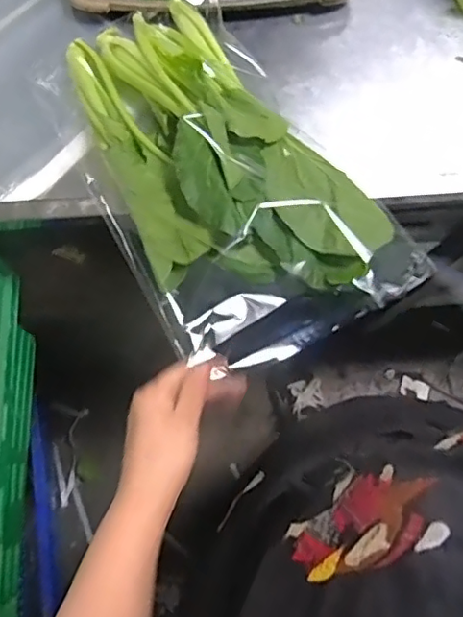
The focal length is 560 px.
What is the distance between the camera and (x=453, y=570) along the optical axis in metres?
0.21

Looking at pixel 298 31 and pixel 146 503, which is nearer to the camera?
pixel 146 503

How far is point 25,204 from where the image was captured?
0.52m

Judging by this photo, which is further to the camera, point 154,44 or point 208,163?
point 154,44

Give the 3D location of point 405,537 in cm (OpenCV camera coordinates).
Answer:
(6.5, 8.4, 23.9)

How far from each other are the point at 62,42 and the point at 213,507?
0.92 meters

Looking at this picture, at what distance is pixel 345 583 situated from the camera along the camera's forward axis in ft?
0.78

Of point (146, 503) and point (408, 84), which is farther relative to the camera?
point (408, 84)

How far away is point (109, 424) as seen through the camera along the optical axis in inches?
51.26

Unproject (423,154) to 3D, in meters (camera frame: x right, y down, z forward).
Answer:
(0.200, -0.166, 0.585)

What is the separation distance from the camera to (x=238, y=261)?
49.3 centimetres

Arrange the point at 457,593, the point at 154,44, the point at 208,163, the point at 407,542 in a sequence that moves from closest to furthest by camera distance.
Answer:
the point at 457,593, the point at 407,542, the point at 208,163, the point at 154,44

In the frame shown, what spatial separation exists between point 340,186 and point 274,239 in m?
0.08

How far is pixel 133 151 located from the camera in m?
0.53

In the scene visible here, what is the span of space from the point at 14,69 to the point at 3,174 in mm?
134

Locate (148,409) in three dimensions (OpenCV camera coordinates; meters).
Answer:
(-0.063, 0.071, 0.428)

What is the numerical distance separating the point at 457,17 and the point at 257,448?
0.90m

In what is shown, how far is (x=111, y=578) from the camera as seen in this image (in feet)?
1.19

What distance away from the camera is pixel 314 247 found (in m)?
0.49

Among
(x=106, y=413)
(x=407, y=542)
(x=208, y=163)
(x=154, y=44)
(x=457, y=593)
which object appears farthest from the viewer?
(x=106, y=413)

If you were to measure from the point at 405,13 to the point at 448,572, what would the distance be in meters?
0.64

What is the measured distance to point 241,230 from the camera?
0.47 meters

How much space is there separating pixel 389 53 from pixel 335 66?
7.1 cm
